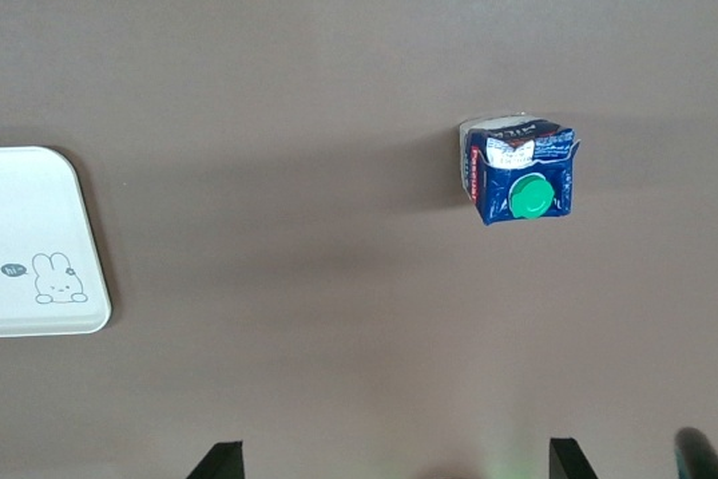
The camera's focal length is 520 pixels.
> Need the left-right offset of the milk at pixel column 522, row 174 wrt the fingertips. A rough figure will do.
right 78mm
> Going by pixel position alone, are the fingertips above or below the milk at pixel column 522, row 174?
below
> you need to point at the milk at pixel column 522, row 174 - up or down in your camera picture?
up
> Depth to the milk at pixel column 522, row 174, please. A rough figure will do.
372mm
